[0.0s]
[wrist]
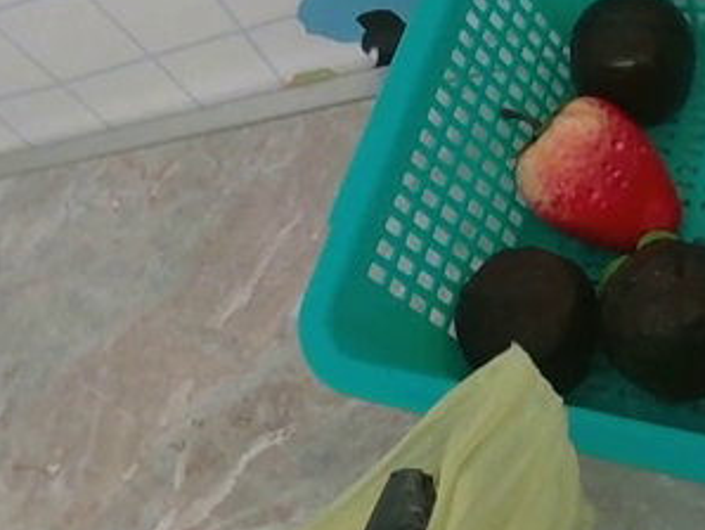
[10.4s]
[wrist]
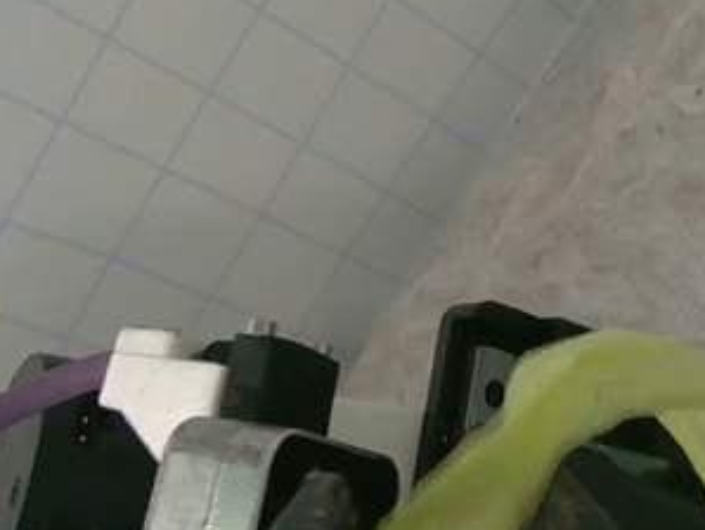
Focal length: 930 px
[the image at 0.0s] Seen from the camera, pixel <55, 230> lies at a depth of 619 millimeters.
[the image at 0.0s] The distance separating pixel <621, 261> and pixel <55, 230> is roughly 390 millimeters.
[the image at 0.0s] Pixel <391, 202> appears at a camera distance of 373 millimeters.
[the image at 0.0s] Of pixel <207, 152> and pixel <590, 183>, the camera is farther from pixel <207, 152>.
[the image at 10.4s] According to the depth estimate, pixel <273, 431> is 144 millimeters from the camera.
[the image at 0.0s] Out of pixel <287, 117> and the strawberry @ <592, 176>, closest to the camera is the strawberry @ <592, 176>.
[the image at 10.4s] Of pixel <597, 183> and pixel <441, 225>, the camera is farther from pixel <441, 225>.
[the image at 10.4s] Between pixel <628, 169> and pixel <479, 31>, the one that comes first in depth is pixel <628, 169>.
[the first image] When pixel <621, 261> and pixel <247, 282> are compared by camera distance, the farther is pixel <247, 282>.
